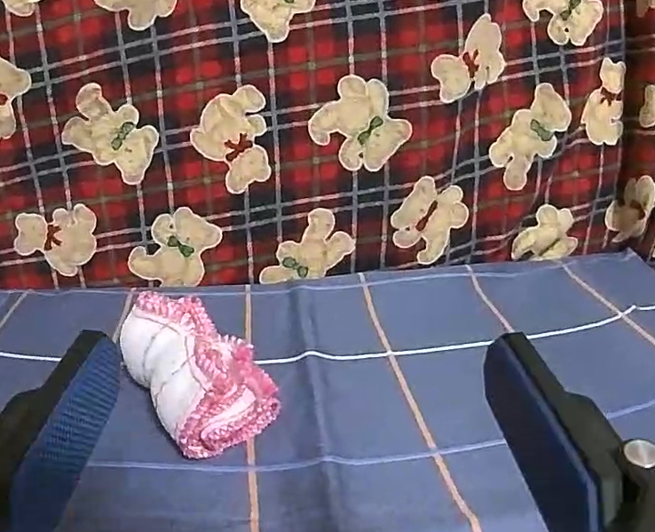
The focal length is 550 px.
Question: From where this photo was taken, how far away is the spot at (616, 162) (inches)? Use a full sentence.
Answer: The scene depth at the spot at (616, 162) is 17.7 inches.

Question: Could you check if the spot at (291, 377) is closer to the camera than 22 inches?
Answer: yes

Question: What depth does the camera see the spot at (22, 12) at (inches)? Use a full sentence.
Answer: The spot at (22, 12) sits 12.3 inches from the camera.

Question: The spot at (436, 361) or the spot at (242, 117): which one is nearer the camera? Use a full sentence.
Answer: In this photo, of the spot at (436, 361) and the spot at (242, 117), the one closer to the camera is the spot at (436, 361).

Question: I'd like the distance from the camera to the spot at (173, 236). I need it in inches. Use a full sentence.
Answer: From the lens, the spot at (173, 236) is about 16.4 inches away.

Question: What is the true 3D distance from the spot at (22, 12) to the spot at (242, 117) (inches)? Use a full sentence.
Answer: The spot at (22, 12) and the spot at (242, 117) are 7.2 inches apart.

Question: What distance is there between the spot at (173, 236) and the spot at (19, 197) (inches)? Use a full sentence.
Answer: Measured point to point, the spot at (173, 236) and the spot at (19, 197) are 5.1 inches apart.

